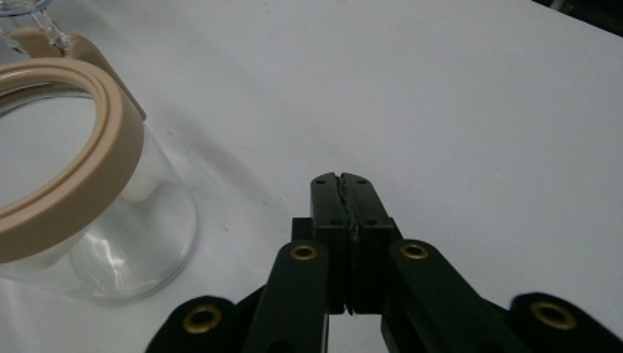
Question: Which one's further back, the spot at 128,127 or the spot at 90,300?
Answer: spot at 90,300

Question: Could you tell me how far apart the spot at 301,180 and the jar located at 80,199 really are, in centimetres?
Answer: 12.1

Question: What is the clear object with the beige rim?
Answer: It is an empty see-through jar.

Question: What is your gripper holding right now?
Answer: Nothing

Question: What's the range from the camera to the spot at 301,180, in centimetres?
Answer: 20.3

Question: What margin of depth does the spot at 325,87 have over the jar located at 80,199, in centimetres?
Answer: 14.2

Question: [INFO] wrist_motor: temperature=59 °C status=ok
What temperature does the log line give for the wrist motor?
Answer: The log line gives a wrist motor temperature of 59 °C.

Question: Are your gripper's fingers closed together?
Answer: Yes, they are.

